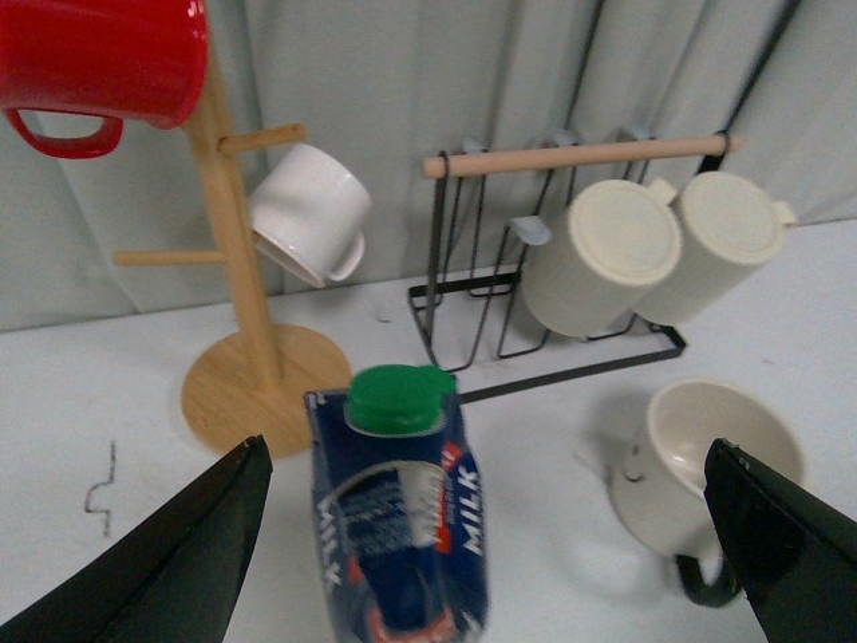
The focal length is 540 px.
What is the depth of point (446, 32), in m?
0.339
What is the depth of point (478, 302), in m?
0.504
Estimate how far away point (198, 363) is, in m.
0.412
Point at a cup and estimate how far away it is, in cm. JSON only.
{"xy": [311, 206], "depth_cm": 32.2}
